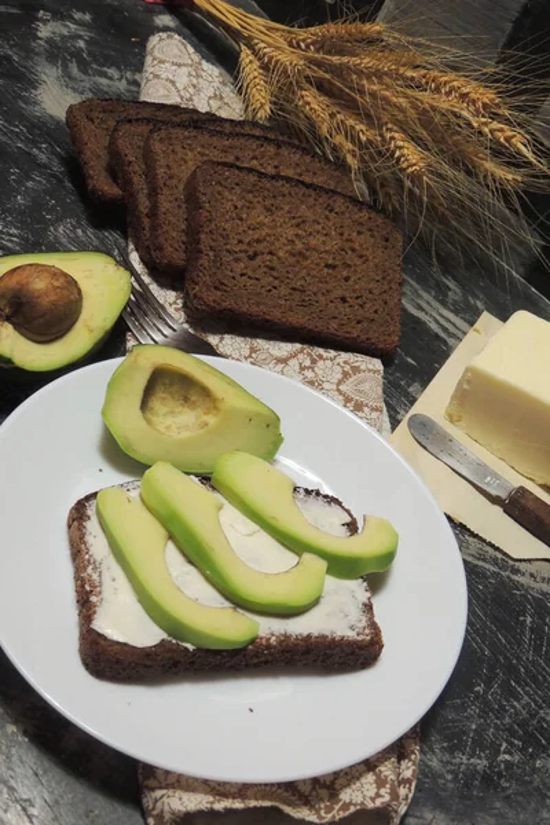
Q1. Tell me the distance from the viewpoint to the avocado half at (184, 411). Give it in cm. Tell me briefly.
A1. Around 55.3 centimeters.

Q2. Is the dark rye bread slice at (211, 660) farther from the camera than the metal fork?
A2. nope

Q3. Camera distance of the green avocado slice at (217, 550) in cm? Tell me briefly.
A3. Maybe 48.8 centimeters.

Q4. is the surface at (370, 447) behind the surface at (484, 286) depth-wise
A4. nope

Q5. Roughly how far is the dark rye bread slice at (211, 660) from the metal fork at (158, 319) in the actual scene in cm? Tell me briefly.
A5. That's roughly 19.1 centimeters.

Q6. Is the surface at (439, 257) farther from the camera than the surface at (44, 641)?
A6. yep

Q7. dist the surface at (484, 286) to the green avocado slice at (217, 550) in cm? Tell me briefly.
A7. roughly 36.8 centimeters

